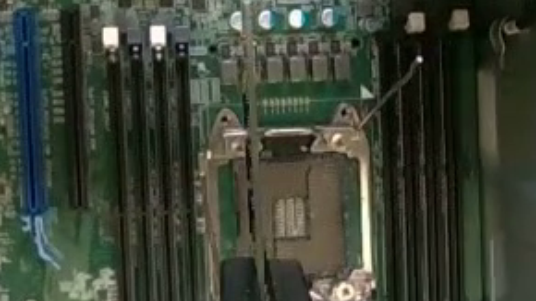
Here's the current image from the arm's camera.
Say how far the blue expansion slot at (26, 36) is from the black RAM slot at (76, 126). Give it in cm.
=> Around 4.6 cm.
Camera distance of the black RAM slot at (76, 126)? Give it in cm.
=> Around 32.7 cm.
